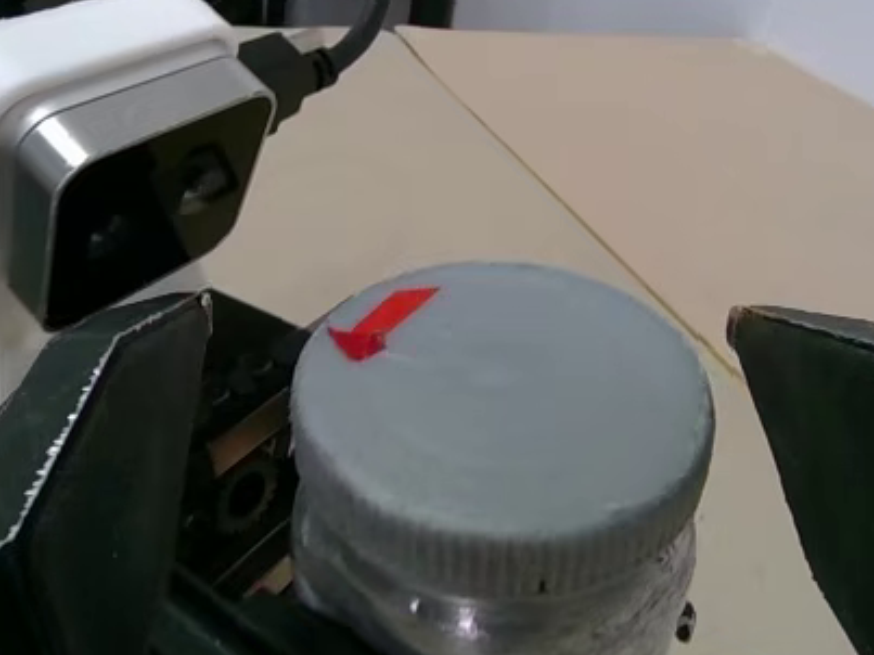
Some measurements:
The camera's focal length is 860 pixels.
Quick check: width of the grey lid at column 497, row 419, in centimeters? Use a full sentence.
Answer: Side to side, the width of the grey lid at column 497, row 419 is about 4.4 centimeters.
